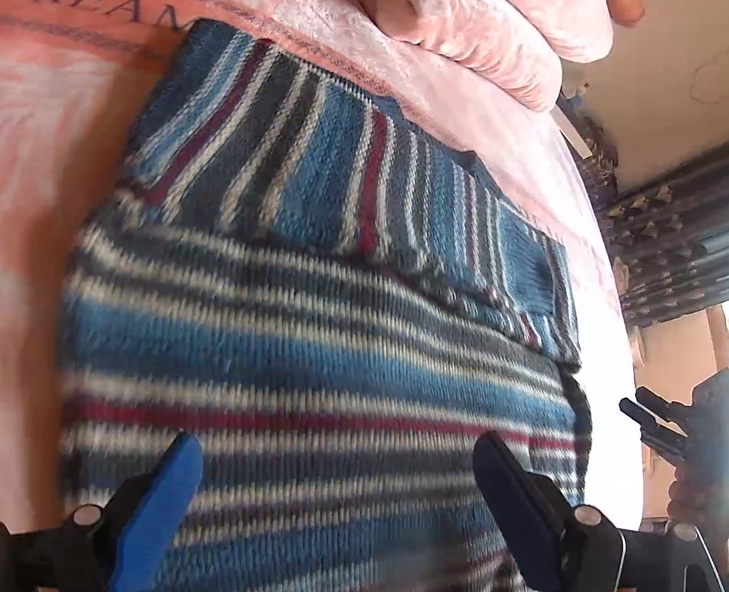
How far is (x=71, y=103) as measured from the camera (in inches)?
5.96

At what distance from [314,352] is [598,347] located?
559 millimetres

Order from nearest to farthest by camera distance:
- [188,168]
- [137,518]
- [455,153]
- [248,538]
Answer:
1. [137,518]
2. [248,538]
3. [188,168]
4. [455,153]

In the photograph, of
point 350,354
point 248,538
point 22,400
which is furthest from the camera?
point 350,354

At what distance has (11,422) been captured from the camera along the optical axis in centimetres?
9.8

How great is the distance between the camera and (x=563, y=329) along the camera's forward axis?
0.403 m

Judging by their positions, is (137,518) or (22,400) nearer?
(137,518)

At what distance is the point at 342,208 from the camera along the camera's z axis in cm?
22.2

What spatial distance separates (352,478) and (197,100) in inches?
8.81

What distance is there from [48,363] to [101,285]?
0.040m

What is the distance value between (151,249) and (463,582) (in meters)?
0.279

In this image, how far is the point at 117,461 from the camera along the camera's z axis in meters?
0.117

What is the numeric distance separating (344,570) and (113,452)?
13.0 centimetres

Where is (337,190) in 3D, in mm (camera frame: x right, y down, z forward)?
(-16, -64, 226)

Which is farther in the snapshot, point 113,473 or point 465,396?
point 465,396

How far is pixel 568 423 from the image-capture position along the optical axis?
1.229 ft

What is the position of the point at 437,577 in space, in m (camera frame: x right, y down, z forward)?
(0.051, 0.178, 0.198)

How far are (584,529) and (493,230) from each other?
315 millimetres

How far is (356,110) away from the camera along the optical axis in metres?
0.268

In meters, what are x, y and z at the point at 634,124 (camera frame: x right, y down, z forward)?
(1.753, -1.159, 1.886)

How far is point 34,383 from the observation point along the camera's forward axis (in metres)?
0.110

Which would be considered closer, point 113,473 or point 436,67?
point 113,473

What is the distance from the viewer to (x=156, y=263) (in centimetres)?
15.5
